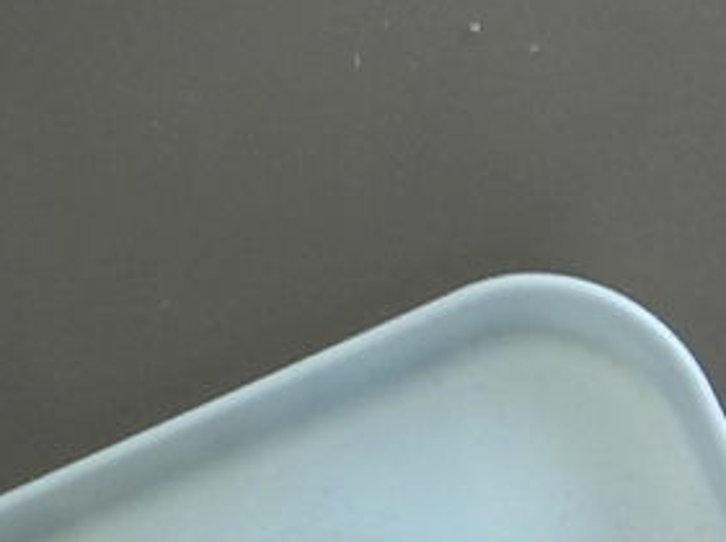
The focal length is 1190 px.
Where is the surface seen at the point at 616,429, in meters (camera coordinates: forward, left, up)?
(0.230, -0.048, -0.030)

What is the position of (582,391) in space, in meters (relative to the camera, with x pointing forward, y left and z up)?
(0.231, -0.042, -0.023)

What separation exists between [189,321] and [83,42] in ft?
0.207

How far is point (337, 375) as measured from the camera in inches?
9.19

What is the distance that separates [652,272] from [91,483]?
0.117 meters

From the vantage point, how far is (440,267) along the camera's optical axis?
0.778 ft

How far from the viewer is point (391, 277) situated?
23.8cm

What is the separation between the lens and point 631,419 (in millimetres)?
229

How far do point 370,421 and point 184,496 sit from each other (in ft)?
0.130

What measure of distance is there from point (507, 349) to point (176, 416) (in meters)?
0.067

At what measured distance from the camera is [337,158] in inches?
9.49

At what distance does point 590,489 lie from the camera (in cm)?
23.0

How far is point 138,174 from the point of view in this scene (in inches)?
9.70

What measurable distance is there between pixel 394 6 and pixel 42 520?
0.124 m

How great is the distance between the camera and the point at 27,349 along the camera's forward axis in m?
0.247

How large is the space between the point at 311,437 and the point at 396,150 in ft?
0.193

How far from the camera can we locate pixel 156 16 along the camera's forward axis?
0.248m

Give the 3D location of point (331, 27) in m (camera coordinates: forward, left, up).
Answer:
(0.243, 0.006, 0.050)
